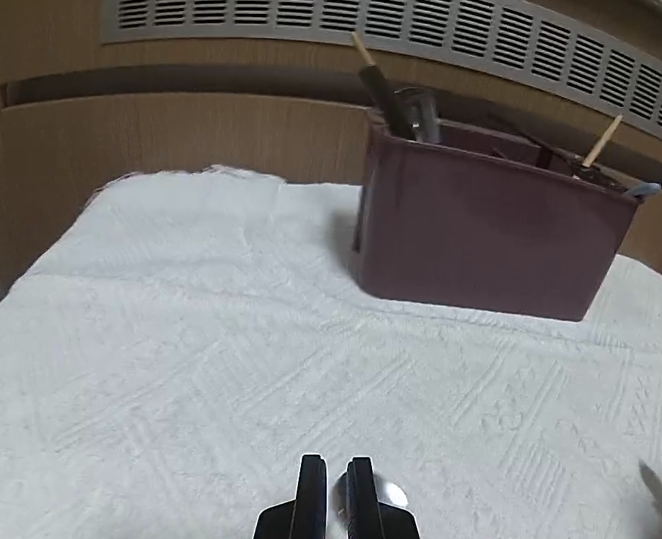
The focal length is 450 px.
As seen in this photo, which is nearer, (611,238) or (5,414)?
(5,414)

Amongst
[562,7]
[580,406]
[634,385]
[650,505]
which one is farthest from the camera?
[562,7]

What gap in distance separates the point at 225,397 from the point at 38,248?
16.55 inches

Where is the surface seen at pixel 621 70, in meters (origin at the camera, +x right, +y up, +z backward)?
(0.274, 0.206, -0.340)

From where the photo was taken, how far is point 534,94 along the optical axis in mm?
367

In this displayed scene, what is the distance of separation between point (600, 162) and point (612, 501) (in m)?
0.352

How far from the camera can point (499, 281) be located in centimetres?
28.2

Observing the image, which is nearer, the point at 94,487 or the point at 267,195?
the point at 94,487

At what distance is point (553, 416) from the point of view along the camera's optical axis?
21.6 centimetres

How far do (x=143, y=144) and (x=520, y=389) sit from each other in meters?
0.393

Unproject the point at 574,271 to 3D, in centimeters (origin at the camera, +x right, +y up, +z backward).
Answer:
(16.6, 0.4, -27.9)

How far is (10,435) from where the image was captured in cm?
15.9

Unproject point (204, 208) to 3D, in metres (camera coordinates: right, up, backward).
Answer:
(-0.105, 0.053, -0.369)

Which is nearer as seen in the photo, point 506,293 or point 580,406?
point 580,406

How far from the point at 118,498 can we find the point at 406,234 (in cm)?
20.6

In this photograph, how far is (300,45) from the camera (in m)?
0.362

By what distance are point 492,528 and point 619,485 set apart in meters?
0.084

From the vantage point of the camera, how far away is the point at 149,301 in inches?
10.07

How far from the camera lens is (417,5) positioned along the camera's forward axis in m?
0.339

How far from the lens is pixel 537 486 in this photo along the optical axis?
0.174 metres

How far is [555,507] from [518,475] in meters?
0.024

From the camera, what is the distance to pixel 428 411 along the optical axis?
209 mm

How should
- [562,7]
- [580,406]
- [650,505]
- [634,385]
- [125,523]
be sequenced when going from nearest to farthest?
[125,523], [650,505], [580,406], [634,385], [562,7]
